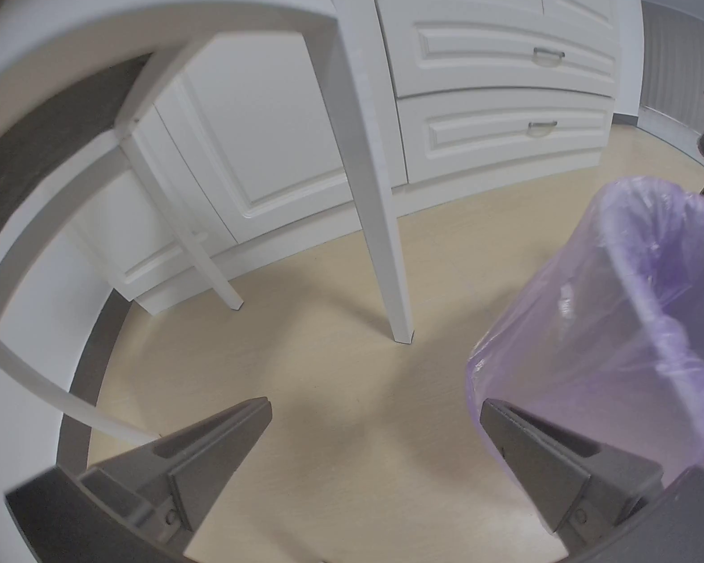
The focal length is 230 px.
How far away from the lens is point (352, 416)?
0.908 ft

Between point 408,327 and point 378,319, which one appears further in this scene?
point 378,319

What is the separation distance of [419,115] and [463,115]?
10.2cm

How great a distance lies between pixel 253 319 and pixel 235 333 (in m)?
0.047

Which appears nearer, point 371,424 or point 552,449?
point 552,449

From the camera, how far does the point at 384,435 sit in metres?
0.250

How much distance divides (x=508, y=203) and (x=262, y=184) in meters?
0.562

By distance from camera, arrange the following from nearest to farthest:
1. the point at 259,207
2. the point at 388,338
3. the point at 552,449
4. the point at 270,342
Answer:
the point at 552,449 → the point at 388,338 → the point at 270,342 → the point at 259,207

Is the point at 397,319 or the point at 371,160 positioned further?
the point at 397,319

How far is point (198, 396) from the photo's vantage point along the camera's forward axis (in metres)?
0.356

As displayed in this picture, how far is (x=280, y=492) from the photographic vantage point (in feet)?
0.736

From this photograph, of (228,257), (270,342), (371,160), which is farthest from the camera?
(228,257)

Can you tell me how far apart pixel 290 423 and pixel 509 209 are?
0.618m

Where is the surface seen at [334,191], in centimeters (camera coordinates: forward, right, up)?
(46.3, -3.8, 18.6)

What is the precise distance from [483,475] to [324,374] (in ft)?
0.815

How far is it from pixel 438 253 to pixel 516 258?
0.153 metres

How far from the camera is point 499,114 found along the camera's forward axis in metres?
0.389

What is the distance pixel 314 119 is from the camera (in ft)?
1.181

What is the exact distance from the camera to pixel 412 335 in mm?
327

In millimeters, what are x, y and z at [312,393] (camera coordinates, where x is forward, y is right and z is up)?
(314, -59, -161)

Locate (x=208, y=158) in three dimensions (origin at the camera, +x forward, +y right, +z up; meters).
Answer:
(0.359, -0.265, 0.223)

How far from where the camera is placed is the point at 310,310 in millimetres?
424

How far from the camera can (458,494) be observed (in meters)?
0.177
